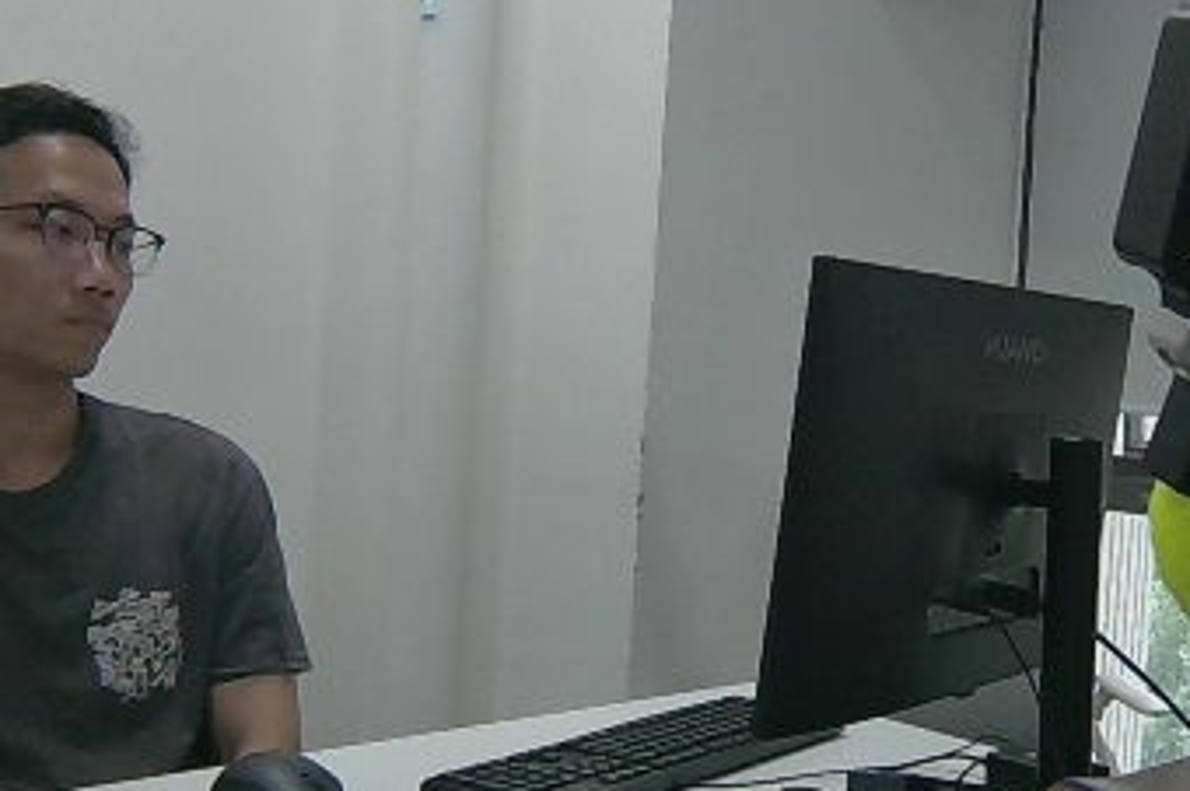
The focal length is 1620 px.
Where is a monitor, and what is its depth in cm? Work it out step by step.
Position in the image: (953, 400)
Edges: (924, 706), (980, 283)
Size in pixels = sqrt((980 - 924)^2 + (706 - 283)^2) = 427 px
True size ≈ 31.9 cm
Distance from the camera = focal length * true size / size in pixels = 1620 * 31.9 / 427 = 121.0 cm
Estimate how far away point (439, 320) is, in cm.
255.6
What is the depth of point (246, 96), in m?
2.46
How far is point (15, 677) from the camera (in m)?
1.36
